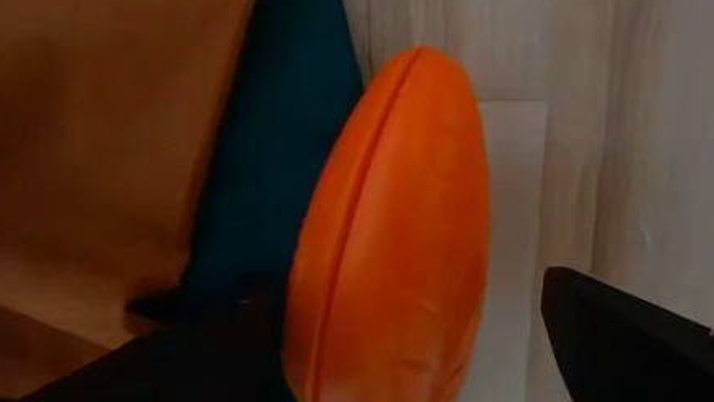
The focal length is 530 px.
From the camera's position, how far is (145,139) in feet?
0.38

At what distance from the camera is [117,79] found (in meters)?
0.11

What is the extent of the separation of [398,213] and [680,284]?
0.08 metres

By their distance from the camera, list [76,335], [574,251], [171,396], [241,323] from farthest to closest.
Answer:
1. [574,251]
2. [76,335]
3. [241,323]
4. [171,396]

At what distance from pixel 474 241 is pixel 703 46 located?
7.3 cm

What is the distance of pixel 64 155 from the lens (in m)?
0.12

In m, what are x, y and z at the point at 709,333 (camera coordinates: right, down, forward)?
(0.050, 0.019, 0.074)

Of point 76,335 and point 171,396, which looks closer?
point 171,396

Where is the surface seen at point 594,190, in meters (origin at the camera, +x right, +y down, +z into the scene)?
(0.056, -0.003, 0.124)

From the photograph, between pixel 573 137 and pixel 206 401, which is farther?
pixel 573 137

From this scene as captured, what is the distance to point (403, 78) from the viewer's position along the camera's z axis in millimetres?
96

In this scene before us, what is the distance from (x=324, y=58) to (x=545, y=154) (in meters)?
0.06

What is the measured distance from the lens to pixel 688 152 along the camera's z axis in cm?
12.2

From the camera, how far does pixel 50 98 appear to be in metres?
0.11

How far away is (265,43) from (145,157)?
1.40 inches

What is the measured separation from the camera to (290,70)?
0.12 meters

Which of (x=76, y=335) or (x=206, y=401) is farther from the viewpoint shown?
(x=76, y=335)

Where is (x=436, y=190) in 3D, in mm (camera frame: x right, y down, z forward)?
(14, -2, 91)

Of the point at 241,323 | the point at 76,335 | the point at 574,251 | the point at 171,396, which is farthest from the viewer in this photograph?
the point at 574,251

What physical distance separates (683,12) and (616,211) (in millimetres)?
46

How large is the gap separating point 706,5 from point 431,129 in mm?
75

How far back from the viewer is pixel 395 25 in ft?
0.39

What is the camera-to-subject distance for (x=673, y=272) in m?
0.13
